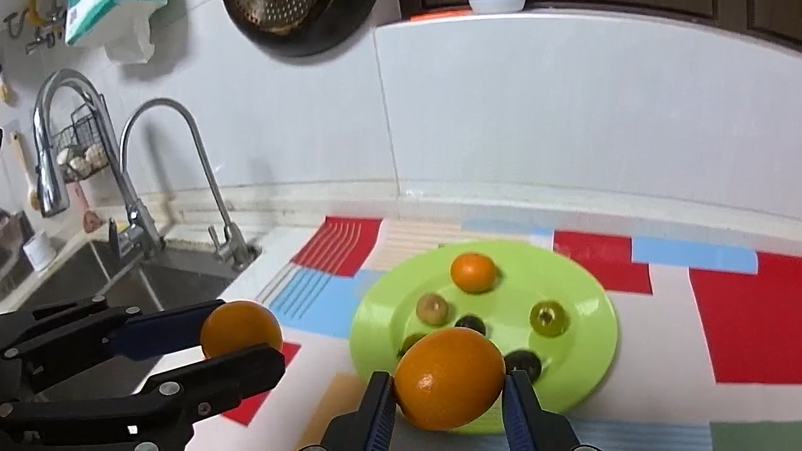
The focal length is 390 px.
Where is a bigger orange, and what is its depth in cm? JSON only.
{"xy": [448, 379], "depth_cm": 10.5}
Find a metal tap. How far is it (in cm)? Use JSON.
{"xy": [232, 250], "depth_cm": 46.4}
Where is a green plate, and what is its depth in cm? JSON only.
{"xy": [532, 273], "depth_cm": 36.5}
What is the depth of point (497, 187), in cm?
42.5
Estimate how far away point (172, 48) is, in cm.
40.9
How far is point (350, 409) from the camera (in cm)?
27.7
